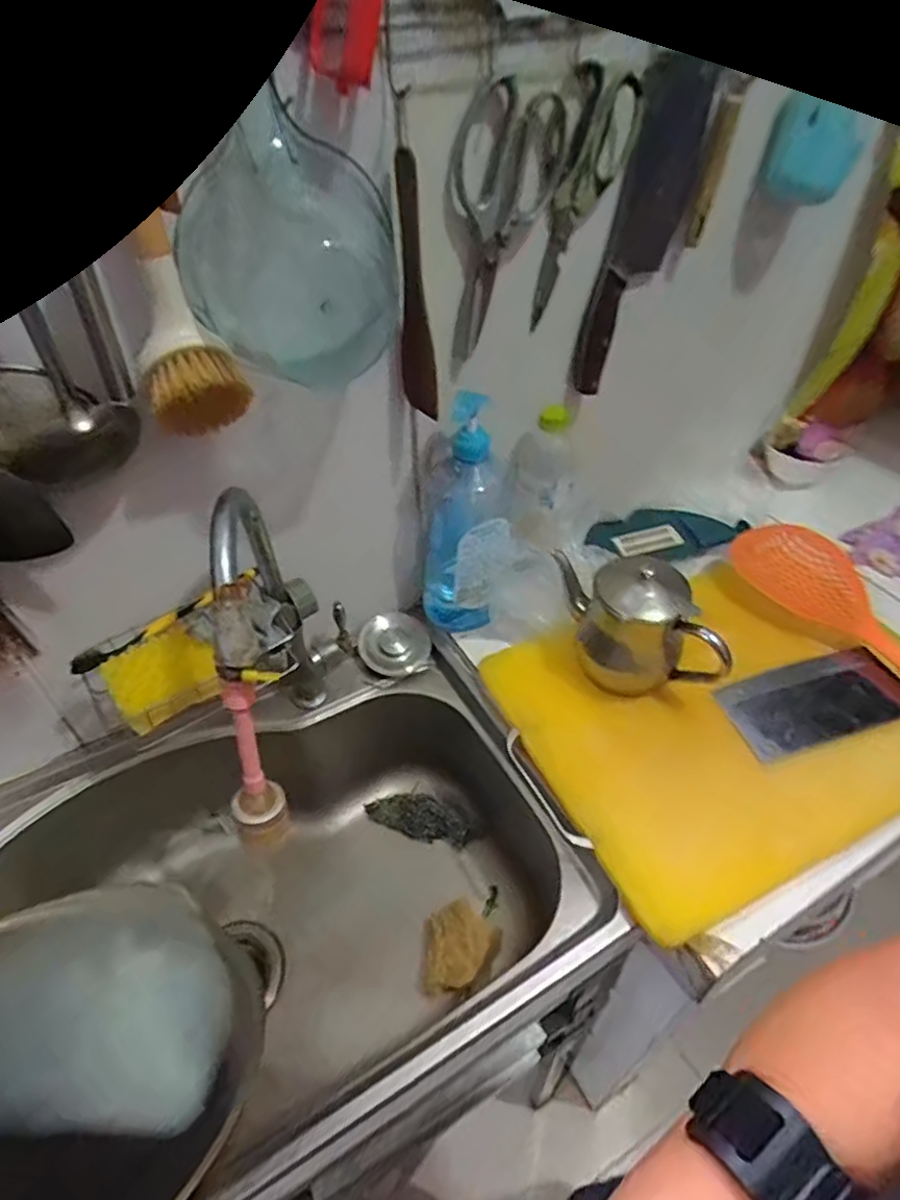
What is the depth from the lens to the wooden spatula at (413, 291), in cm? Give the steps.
Edges: (404, 145), (422, 414)
Physical size parallel to the image plane ≈ 22.5 cm
Size in pixels = √((422 - 404)² + (414 - 145)²) = 270 px
Focal length ≈ 640 px
Distance from the camera = focal length × physical size / size in pixels = 640 × 22.5 / 270 = 53.3 cm
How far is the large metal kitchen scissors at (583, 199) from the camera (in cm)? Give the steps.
Edges: (641, 81), (530, 316)
Physical size parallel to the image plane ≈ 23.5 cm
Size in pixels = √((641 - 530)² + (316 - 81)²) = 260 px
Distance from the camera = focal length × physical size / size in pixels = 640 × 23.5 / 260 = 57.8 cm
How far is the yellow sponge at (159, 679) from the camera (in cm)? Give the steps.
Edges: (112, 702), (212, 648)
Physical size parallel to the image plane ≈ 9.9 cm
Size in pixels = √((212 - 112)² + (702 - 648)²) = 114 px
Distance from the camera = focal length × physical size / size in pixels = 640 × 9.9 / 114 = 55.6 cm
